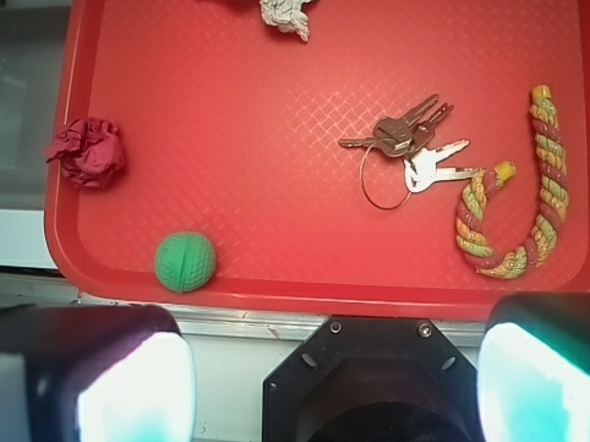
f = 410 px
**Question:** Planning a pinch grasp: is the red paper narrower than the 4 inches finger gap? Write 1 for yes and 0 for no.
**Answer:** 1

**Question:** Planning a pinch grasp: is the nearby green ball narrower than the 3.7 inches finger gap? Write 1 for yes and 0 for no.
**Answer:** 1

